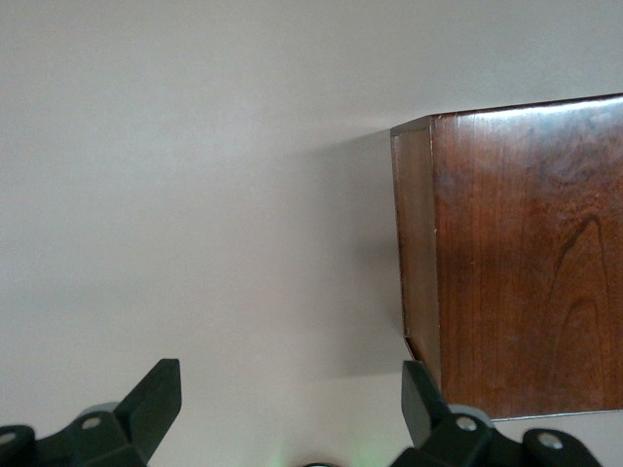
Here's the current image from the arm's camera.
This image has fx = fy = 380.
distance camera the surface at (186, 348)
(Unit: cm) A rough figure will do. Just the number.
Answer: 65
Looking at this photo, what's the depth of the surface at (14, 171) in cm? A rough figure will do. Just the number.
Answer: 59
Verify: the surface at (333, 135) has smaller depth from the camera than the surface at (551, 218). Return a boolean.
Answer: false
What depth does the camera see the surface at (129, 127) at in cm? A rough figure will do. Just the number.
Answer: 57
